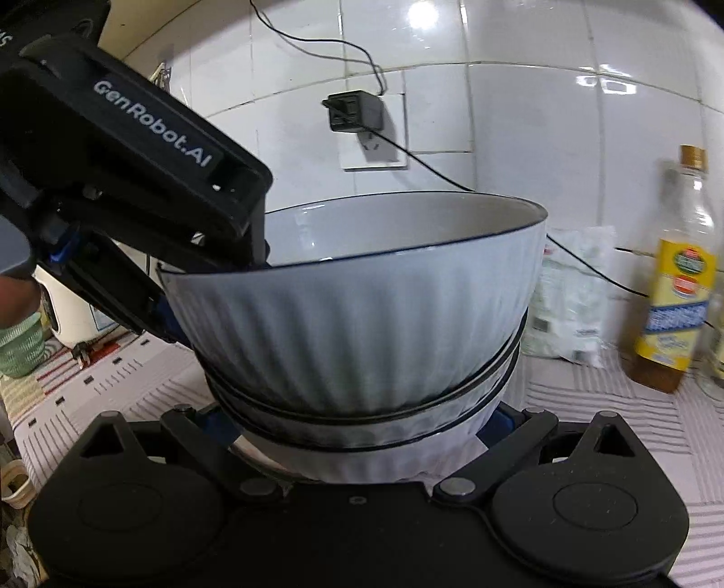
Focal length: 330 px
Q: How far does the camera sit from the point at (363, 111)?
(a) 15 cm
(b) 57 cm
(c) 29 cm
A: (c) 29 cm
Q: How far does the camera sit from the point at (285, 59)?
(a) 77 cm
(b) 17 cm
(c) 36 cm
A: (c) 36 cm
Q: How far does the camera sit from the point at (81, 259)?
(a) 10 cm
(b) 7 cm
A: (a) 10 cm
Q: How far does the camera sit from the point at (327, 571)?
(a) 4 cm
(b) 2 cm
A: (a) 4 cm
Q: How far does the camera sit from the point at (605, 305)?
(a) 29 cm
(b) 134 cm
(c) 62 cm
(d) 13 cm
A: (a) 29 cm
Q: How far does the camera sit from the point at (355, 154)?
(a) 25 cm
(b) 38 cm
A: (b) 38 cm
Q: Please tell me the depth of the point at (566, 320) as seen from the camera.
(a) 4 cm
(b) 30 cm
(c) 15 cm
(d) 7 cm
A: (b) 30 cm
